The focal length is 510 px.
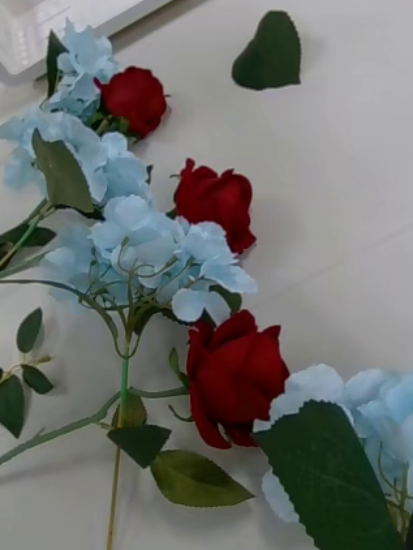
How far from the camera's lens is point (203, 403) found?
0.34 meters

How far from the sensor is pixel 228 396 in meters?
0.33

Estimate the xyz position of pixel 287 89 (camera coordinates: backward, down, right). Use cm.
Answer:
(-55.6, -20.1, 8.7)

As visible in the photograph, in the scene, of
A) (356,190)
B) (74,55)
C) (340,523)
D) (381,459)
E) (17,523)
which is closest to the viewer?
(340,523)

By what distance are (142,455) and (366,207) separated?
272 mm

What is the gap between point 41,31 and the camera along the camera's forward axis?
0.81 metres

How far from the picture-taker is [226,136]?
54.9 cm

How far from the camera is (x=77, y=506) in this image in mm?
387

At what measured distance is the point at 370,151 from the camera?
474 mm

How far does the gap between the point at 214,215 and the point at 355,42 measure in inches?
11.41

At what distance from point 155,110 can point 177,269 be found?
0.29 m

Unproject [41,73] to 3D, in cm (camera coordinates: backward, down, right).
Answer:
(-72.0, -29.3, -24.0)

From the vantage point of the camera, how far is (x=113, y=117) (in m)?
0.57

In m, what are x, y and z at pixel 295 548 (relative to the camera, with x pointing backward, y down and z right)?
(-0.328, 0.172, 0.055)

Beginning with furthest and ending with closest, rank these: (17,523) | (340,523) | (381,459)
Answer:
(17,523) > (381,459) > (340,523)

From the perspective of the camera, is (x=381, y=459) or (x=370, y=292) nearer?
(x=381, y=459)

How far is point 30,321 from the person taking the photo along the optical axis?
0.48m

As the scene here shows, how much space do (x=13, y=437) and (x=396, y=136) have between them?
434mm

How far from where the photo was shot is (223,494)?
0.34 meters

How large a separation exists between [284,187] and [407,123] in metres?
0.12

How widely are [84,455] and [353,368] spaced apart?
0.22m

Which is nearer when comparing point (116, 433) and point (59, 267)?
point (116, 433)

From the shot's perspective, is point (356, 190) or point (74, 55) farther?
point (74, 55)
